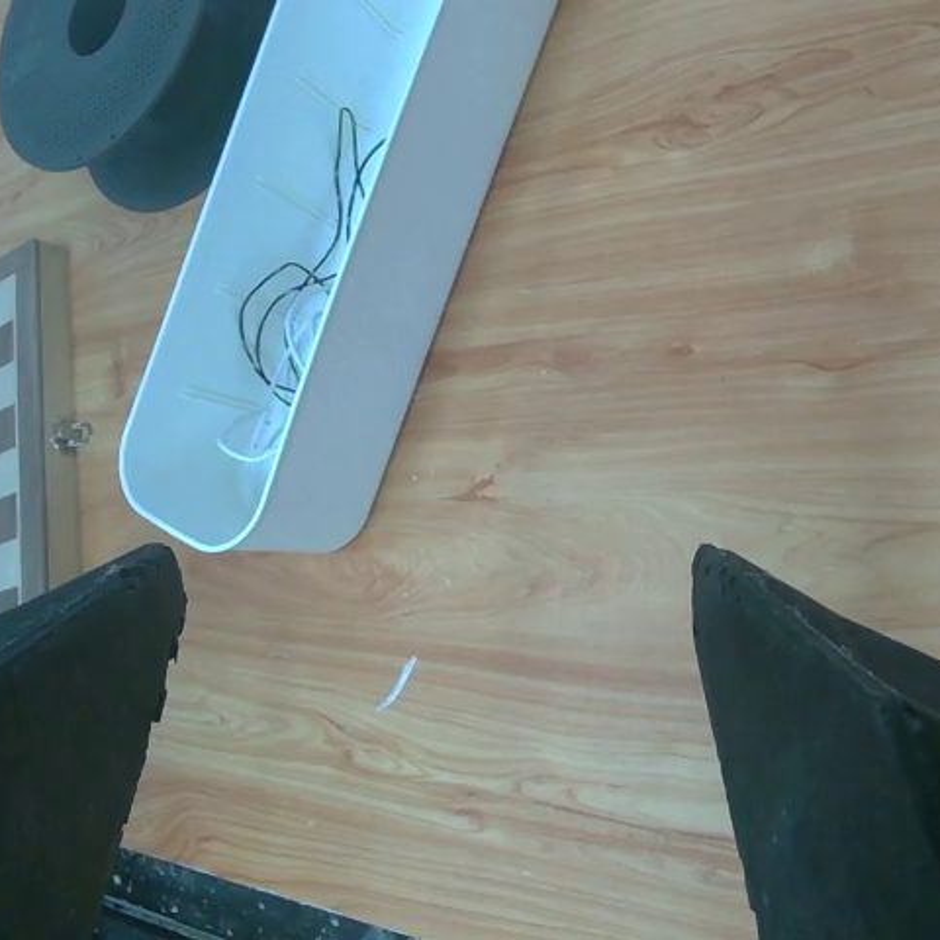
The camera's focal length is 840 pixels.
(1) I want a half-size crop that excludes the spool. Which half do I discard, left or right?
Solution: Left
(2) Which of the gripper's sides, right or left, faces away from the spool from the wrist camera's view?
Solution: Right
